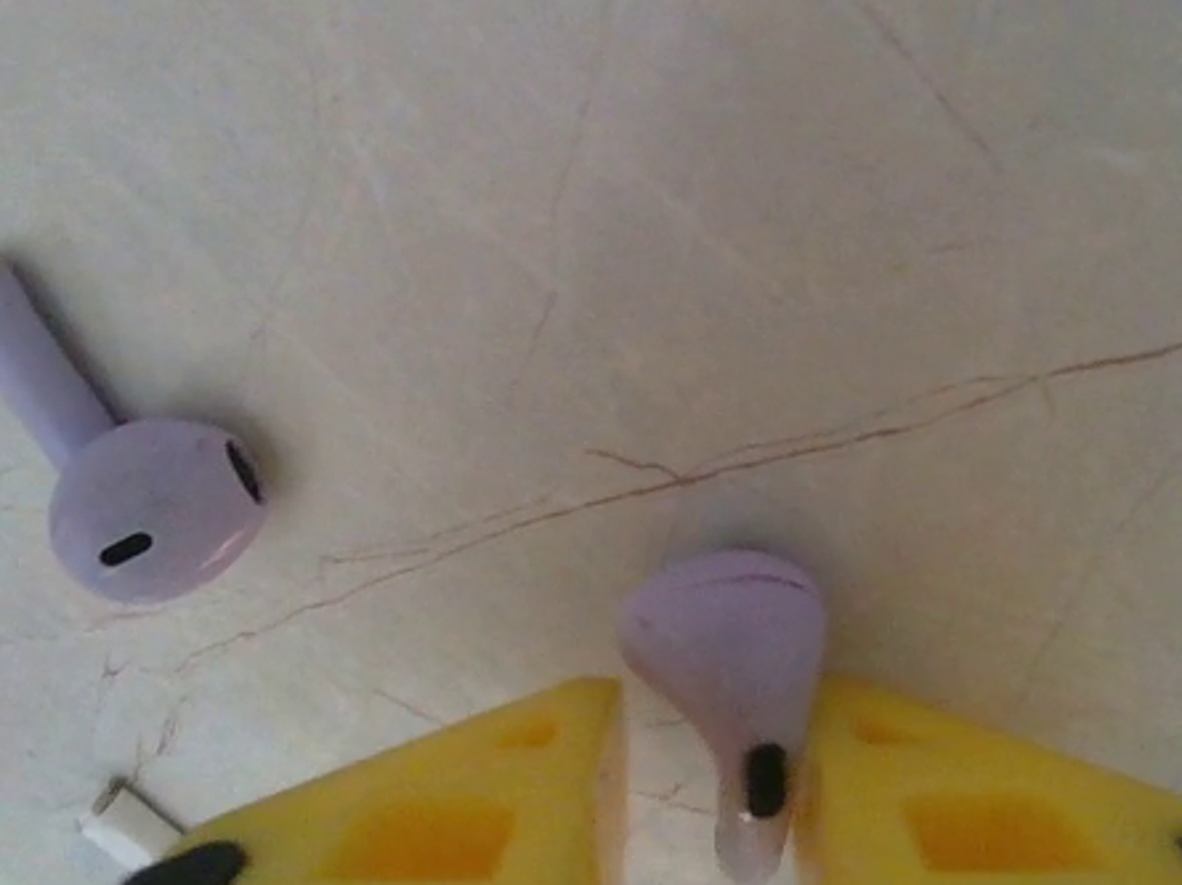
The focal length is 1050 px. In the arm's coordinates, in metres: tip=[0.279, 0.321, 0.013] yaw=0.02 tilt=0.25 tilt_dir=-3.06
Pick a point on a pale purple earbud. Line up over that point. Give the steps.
Pale purple earbud: pixel (726, 660)
Going straight down, the gripper lands at: (705, 732)
Error right in the image: about 0.003 m
Error up in the image: about 0.015 m
Image right, in the arm's axes = (cos(yaw), sin(yaw)) = (cos(0.02), sin(0.02)) = (1.000, 0.020)
Image up, in the arm's axes = (-sin(yaw), cos(yaw)) = (-0.020, 1.000)
Move = error right * image right + error up * image up = 0.003 * (1.000, 0.020) + 0.015 * (-0.020, 1.000) = (0.003, 0.015) m
Goal = tip + move = (0.279, 0.321) + (0.003, 0.015) = (0.282, 0.336) m
Length of the move = sqrt(0.003^2 + 0.015^2) = 0.015 m
Lined up to begin with (within 0.02 m)? 0.015 < 0.02, so yes
